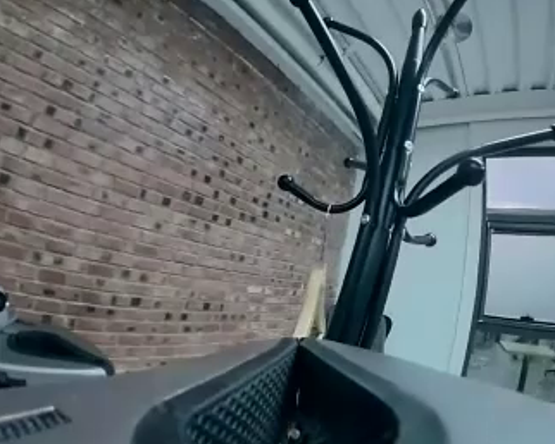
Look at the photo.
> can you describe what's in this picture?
a stand with curved hooks rises in front of a brick wall, with a pale wall and a window off to the right. the view is tilted and looks up towards a ridged ceiling. dark plastic-looking parts fill the bottom of the frame.
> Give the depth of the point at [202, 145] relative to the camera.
Approx. 1.29 m.
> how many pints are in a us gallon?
8 pints
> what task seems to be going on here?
not clear, nothing is being held or moved that i can see
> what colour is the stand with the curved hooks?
black
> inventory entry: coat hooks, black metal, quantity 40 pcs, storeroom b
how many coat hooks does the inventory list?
the inventory lists 40 pcs of coat hooks.
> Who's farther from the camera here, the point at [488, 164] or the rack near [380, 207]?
The point at [488, 164].
